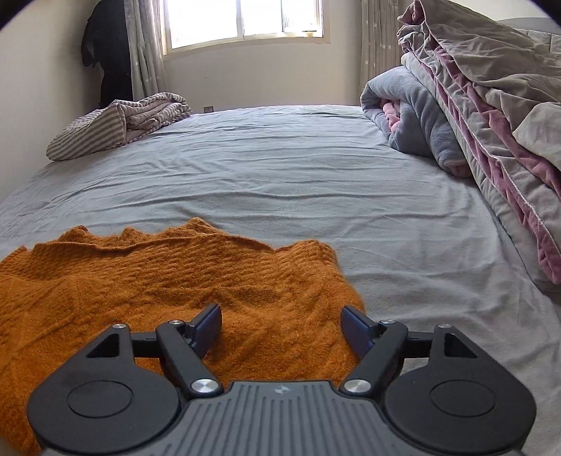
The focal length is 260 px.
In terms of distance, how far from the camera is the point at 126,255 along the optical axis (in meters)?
0.232

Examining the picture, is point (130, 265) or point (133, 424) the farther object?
point (130, 265)

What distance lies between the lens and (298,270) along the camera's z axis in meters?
0.189

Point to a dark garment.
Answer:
[105, 52]

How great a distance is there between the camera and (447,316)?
20.3 cm

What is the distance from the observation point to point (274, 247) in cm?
29.8

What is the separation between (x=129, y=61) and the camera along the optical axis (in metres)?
1.376

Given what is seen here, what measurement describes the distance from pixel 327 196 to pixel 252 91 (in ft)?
6.406

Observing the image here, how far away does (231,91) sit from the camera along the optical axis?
73.76 inches

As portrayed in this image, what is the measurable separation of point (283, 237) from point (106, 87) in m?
2.220

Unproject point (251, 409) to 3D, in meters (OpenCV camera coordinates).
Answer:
(-0.007, 0.035, 0.049)

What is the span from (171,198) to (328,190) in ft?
0.848

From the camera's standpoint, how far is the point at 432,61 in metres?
0.418

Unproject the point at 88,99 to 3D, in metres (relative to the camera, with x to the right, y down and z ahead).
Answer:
(-1.696, -1.289, 1.511)

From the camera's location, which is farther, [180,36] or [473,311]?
[180,36]

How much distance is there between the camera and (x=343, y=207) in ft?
1.187

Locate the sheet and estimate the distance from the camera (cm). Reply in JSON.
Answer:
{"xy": [403, 253], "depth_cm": 27.6}

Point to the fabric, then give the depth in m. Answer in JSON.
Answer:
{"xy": [168, 276], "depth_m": 0.204}

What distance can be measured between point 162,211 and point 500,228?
530 millimetres

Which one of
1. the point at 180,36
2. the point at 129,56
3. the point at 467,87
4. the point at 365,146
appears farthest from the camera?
the point at 180,36
